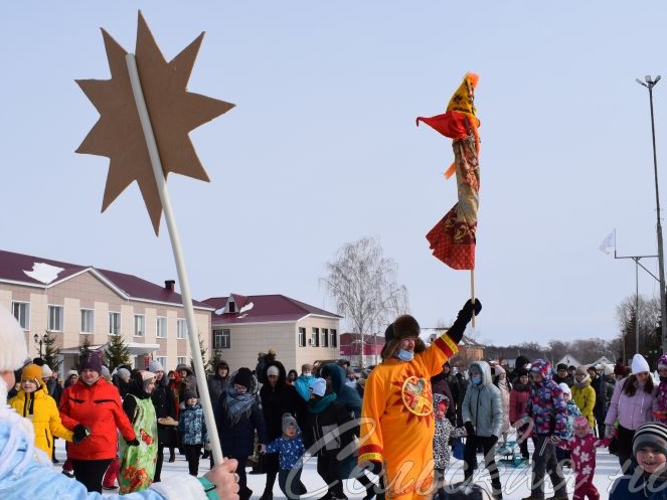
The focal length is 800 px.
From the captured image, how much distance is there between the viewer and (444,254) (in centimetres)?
599

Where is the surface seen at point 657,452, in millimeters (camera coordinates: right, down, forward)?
(1877, 1176, 4784)

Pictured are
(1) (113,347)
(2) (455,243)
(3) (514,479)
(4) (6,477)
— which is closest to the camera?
(4) (6,477)

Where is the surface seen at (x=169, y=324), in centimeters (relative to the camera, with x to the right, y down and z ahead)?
(-996, 452, 4823)

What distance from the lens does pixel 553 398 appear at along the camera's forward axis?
411 inches

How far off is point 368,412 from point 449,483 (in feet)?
14.1

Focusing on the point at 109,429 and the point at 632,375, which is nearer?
the point at 109,429

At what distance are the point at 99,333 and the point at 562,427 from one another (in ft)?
115

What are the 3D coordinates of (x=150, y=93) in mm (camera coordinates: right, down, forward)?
(-640, -548, 2779)

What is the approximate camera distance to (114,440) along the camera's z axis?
803 cm

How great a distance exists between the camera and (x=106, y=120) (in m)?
2.90

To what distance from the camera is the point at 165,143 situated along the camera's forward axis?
279 cm

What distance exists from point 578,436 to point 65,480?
347 inches

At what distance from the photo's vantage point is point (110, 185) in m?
2.98

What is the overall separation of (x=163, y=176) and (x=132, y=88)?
32cm

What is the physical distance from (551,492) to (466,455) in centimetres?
116

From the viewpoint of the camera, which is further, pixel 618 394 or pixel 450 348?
pixel 618 394

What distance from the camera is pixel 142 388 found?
34.8ft

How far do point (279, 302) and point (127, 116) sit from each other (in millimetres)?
55644

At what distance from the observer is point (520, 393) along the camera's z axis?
1275 cm

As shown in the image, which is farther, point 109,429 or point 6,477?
point 109,429

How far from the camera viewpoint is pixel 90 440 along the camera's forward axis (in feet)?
25.6

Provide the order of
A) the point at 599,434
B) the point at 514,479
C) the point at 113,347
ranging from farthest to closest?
the point at 113,347 > the point at 599,434 > the point at 514,479
